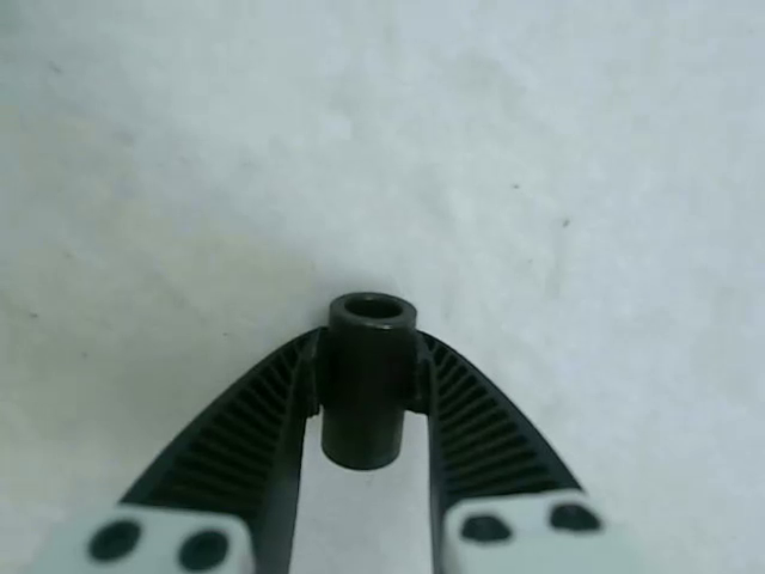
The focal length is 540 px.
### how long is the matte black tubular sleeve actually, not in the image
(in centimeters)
4.1 cm

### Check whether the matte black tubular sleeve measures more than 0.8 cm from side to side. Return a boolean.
true

